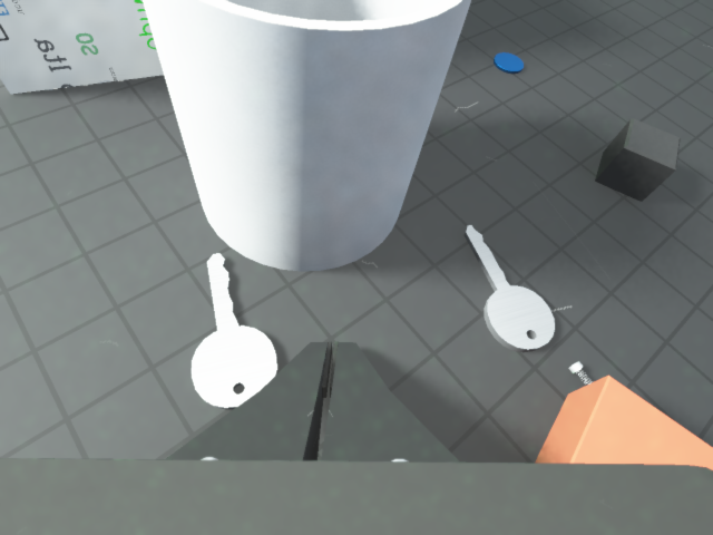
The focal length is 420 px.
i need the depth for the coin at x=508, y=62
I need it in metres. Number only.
0.261
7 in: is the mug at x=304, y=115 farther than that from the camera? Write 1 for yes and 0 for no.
0
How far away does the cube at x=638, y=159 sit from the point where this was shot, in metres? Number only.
0.199
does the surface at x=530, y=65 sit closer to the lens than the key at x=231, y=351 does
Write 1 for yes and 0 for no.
0
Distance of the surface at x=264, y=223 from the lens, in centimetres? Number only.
14.6
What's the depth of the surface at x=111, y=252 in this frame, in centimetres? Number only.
16.4
